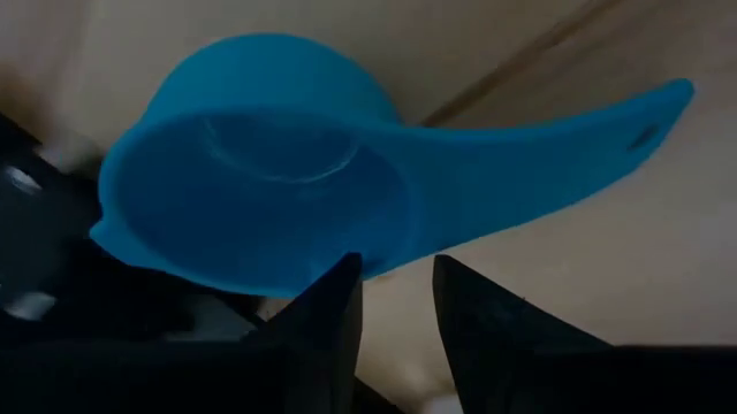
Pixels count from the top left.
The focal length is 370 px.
Compute the depth of the spot at pixel (198, 110) in camera coordinates. Measure in inches. Return JSON.
=> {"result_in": 3.0}
what is distance of the light blue cup located at (265, 173) to the camera
Measure in inches. Return JSON.
=> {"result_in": 5.0}
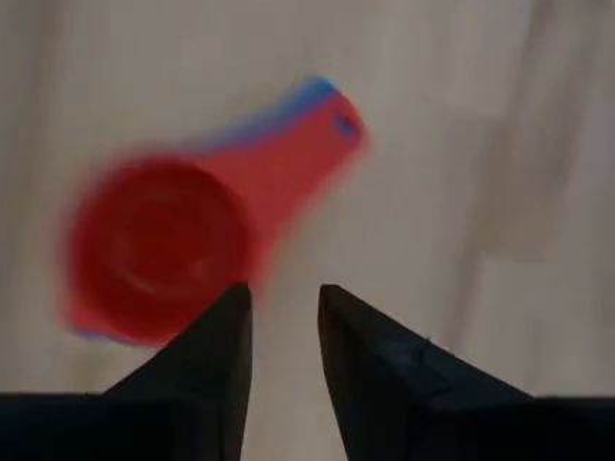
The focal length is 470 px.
Compute the depth of the red measuring cup located at (154, 246) in camera coordinates. Measure in inches. Return JSON.
=> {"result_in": 9.0}
what is distance of the spot at pixel (201, 338) to the camera
Measure in inches. Return JSON.
=> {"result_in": 2.9}
